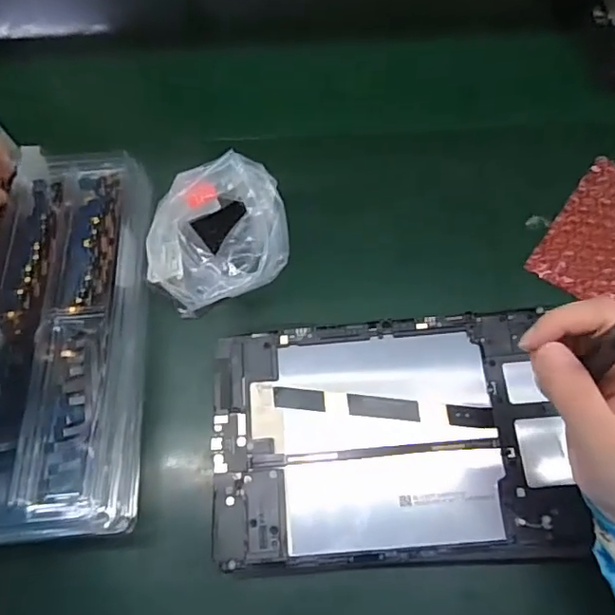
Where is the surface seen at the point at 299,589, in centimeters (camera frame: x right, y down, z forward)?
(-0.5, 17.8, 35.3)

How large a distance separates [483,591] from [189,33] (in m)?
1.08

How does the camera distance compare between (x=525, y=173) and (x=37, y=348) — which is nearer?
(x=37, y=348)

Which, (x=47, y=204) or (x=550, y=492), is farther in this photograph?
(x=47, y=204)

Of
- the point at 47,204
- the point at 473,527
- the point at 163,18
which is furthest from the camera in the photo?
the point at 163,18

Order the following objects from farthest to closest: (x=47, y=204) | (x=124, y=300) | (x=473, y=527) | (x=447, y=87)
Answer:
(x=447, y=87) → (x=47, y=204) → (x=124, y=300) → (x=473, y=527)

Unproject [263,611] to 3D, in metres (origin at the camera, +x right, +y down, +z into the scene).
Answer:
(-0.027, 0.189, 0.347)

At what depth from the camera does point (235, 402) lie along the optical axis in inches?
14.72

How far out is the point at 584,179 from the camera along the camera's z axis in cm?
44.7

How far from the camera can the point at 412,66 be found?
516 mm

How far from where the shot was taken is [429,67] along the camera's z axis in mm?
511

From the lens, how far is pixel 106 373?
36.9 centimetres

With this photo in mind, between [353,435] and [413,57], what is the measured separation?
0.36 metres

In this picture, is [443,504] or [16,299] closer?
[443,504]

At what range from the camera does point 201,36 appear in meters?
1.09

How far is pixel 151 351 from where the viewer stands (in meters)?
0.42

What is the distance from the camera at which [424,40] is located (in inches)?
20.32

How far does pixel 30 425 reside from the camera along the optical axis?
1.124 ft

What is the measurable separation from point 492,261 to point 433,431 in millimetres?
160

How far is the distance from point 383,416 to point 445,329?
74 mm

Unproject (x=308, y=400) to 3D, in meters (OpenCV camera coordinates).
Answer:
(0.001, 0.062, 0.372)

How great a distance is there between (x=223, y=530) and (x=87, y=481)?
0.09m

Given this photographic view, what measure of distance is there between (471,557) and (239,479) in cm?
14.7
